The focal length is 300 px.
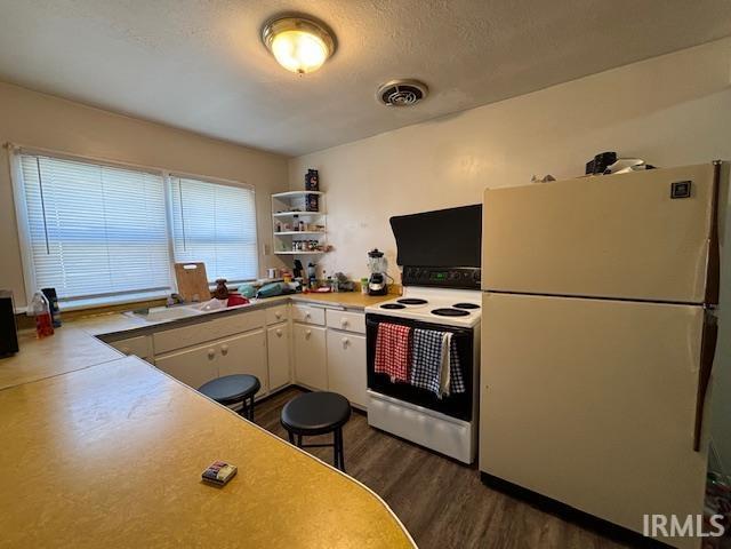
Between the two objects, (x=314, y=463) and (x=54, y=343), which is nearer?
(x=314, y=463)

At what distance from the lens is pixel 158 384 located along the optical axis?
108 centimetres

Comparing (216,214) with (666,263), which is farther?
(216,214)

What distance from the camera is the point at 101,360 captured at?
1.32 meters

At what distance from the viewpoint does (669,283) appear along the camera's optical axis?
119 centimetres

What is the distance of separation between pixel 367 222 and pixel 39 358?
2.33 metres

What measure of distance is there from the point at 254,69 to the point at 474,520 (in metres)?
2.63

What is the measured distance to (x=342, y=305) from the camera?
2367mm

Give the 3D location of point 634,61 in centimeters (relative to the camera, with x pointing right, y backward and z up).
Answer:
(152, -170, 121)

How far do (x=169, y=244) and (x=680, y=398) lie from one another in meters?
3.35

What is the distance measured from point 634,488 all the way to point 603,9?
208 centimetres

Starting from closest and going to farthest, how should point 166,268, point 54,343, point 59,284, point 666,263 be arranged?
1. point 666,263
2. point 54,343
3. point 59,284
4. point 166,268

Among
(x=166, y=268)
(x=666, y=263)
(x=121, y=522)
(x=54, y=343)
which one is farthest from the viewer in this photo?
(x=166, y=268)

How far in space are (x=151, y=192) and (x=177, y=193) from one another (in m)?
0.20

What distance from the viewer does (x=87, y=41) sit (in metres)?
1.44

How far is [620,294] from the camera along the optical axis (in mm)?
1280

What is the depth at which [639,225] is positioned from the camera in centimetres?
123

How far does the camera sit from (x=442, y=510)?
1544 mm

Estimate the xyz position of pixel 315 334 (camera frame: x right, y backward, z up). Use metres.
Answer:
(-0.43, -2.60, -0.52)

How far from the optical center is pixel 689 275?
3.81ft

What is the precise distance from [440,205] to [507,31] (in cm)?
120

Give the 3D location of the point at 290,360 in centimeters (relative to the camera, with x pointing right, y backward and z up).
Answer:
(-70, -281, -81)
